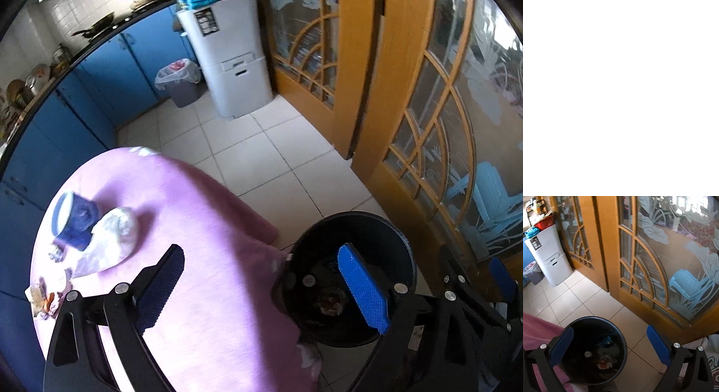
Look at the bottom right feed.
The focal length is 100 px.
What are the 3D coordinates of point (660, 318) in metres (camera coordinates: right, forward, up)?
(0.255, 0.572, -0.156)

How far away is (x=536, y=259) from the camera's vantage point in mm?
659

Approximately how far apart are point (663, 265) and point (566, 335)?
40.8 cm

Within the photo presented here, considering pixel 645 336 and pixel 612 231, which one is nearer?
pixel 612 231

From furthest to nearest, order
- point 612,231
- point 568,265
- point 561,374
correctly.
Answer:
point 568,265 > point 612,231 > point 561,374

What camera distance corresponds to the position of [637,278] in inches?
20.91

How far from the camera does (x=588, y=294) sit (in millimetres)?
912

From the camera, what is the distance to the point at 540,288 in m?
0.99

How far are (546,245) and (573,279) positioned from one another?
53.8 cm

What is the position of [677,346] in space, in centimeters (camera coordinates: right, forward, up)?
(5.1, 6.4, -4.5)

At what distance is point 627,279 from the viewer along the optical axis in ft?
1.97

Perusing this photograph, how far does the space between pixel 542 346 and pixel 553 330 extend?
1.481ft

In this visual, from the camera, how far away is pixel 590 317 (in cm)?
28.2

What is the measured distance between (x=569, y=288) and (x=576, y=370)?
911 millimetres

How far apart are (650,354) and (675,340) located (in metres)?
0.21

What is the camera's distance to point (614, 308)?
2.702 ft

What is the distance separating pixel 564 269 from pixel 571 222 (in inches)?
23.58

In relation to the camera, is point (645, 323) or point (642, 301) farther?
point (645, 323)

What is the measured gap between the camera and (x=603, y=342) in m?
0.41

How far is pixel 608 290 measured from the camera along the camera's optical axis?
89.9 centimetres

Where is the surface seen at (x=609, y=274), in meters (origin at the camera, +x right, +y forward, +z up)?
(-0.080, 0.679, 0.139)

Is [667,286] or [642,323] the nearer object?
[667,286]

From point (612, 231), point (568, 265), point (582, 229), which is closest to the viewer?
point (612, 231)
